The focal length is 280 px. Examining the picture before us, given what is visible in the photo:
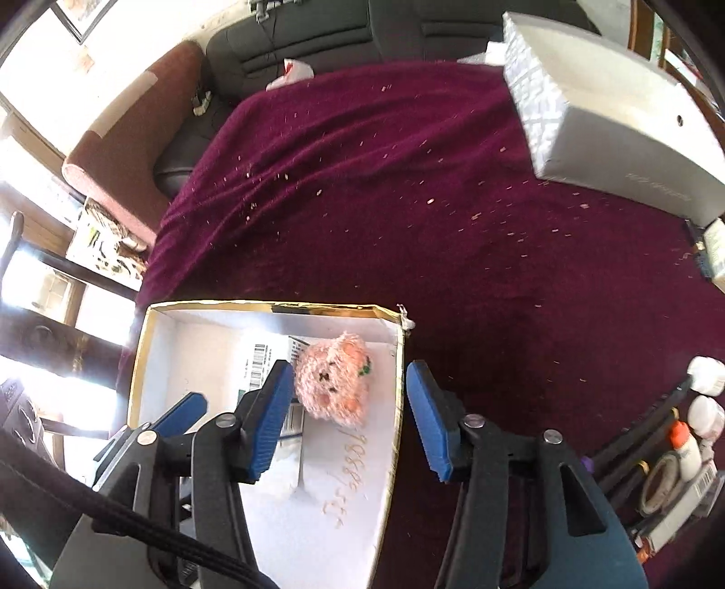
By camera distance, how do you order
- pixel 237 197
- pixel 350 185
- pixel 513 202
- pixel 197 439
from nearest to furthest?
pixel 197 439 → pixel 513 202 → pixel 350 185 → pixel 237 197

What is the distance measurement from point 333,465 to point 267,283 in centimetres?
15.3

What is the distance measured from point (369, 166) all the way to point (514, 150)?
14.5 centimetres

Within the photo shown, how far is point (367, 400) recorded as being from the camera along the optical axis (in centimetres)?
17.5

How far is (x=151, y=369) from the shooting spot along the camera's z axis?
0.209 metres

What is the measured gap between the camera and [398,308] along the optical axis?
0.193 metres

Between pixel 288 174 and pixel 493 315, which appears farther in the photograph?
pixel 288 174

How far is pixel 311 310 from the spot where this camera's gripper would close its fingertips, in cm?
5.6

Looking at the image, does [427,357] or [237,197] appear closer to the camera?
[427,357]

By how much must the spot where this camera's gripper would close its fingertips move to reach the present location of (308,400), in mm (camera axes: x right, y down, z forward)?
(-25, 25, 30)

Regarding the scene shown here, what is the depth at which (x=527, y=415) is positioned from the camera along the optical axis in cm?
14.4

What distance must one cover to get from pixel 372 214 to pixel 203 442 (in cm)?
20.6

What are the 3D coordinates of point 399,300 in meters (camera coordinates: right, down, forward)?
(0.036, 0.002, 0.195)

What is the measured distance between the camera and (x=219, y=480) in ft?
0.164

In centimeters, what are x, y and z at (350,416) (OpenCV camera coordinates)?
(0.1, 6.9, 15.4)

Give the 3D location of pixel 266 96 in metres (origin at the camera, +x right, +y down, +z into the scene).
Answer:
(-0.139, -0.341, 0.367)

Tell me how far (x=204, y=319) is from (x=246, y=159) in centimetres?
21.6

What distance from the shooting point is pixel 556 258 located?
0.557 feet

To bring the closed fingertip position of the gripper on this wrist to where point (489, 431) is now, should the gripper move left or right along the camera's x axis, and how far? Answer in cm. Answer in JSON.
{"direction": "right", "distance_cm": 4.0}

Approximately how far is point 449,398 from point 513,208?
180 mm

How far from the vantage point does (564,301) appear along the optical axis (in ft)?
0.520

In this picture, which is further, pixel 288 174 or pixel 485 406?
pixel 288 174

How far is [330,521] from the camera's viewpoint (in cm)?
15.0

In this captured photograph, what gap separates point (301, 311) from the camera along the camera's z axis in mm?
172

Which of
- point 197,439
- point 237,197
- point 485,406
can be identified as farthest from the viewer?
point 237,197

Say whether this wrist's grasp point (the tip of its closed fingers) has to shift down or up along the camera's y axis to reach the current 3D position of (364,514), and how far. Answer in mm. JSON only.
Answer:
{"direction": "down", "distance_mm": 109}

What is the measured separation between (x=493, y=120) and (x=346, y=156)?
0.165 metres
